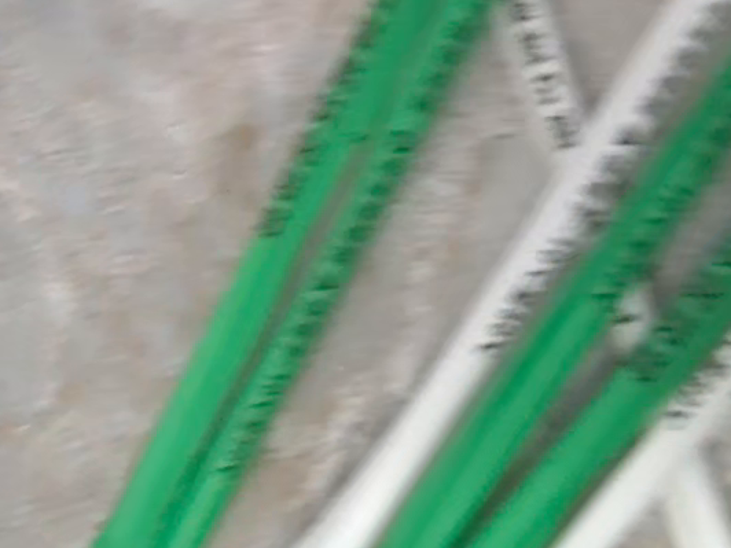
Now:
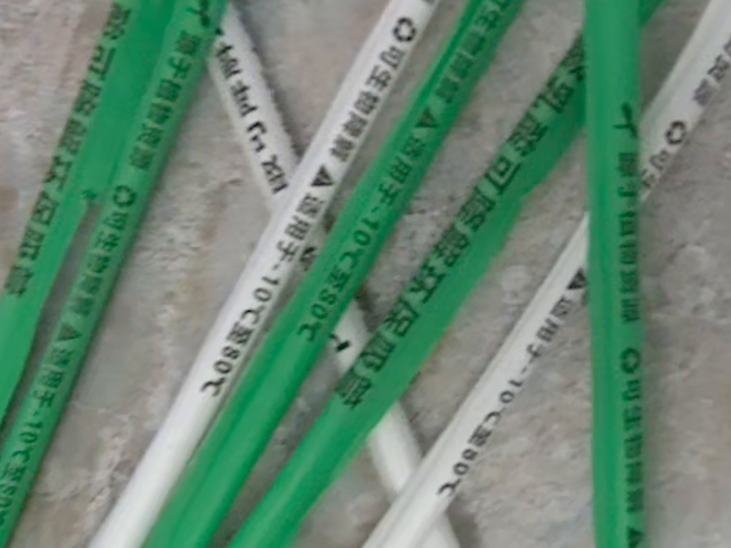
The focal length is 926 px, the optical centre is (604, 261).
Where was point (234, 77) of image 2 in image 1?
[523, 24]
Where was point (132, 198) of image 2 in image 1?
[409, 143]
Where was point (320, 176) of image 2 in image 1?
[625, 134]
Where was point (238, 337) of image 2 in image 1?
[520, 299]
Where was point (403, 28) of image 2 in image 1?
out of view
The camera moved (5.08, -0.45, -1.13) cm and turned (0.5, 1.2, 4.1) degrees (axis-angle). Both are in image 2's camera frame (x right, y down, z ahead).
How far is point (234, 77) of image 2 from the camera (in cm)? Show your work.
In image 1: (523, 24)
Lens distortion: small, but non-square pixels can throw off triangulation
Estimated depth ~ 17.8 cm
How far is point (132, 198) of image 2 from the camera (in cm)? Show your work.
In image 1: (409, 143)
Lens distortion: small, but non-square pixels can throw off triangulation
Estimated depth ~ 17.9 cm
